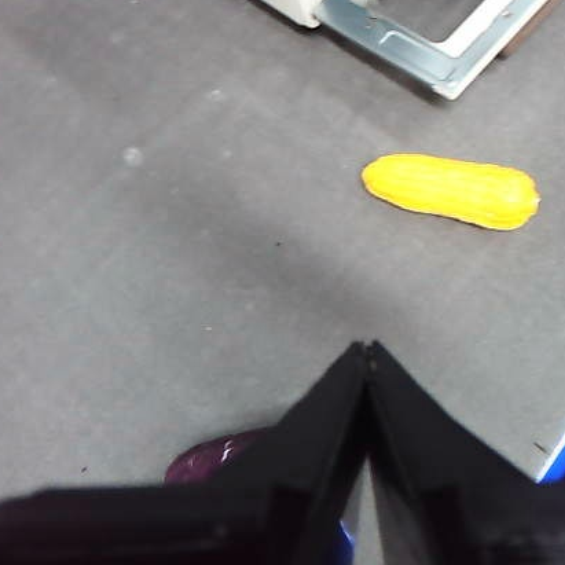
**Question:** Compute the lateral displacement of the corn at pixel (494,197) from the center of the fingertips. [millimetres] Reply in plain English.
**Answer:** The side offset from the fingertips to the corn at pixel (494,197) works out to 90 mm right.

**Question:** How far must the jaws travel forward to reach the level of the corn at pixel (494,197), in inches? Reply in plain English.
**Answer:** Along where the gripper points, the separation between its tips and the corn at pixel (494,197) is 13 in.

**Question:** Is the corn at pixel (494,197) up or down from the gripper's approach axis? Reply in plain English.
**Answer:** In gripper coordinates, pointing straight at the corn at pixel (494,197) requires the gripper to move down.

